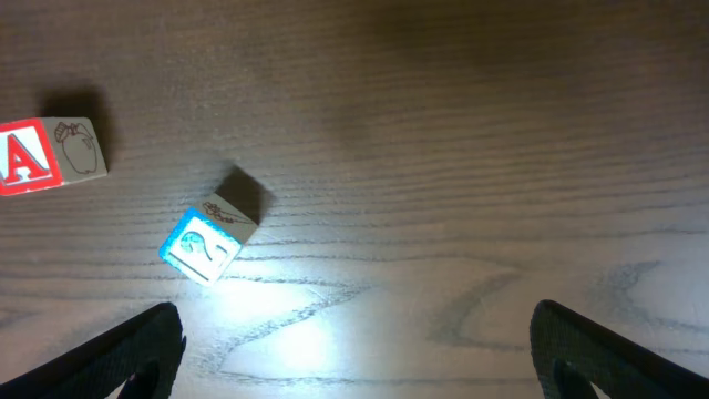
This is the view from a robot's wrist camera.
Input: What's the camera's distance to point x=412, y=73? Roughly is fine. Say it as you would aloud.
Output: seven inches
Input: Give me the range from the camera to point x=615, y=141. Roughly is fine. Say it as you would aloud.
Output: seven inches
Input: What is the distance between the camera and point x=23, y=59? Roughly is fine. Say it as you would aloud.
Output: seven inches
